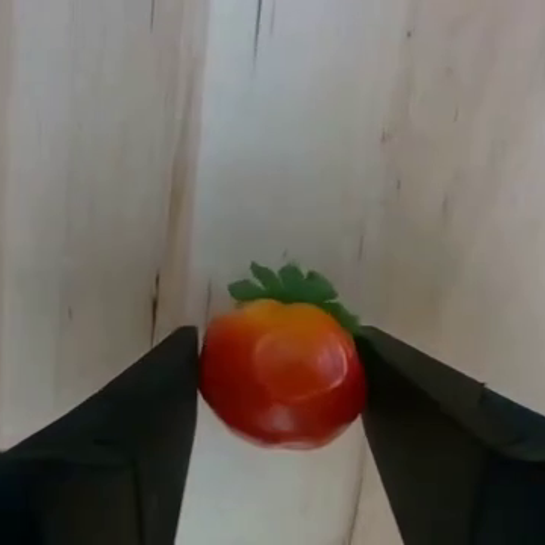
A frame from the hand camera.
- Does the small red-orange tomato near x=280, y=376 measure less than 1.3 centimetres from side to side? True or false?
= false
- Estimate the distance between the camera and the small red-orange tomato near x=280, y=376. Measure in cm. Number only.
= 8.6
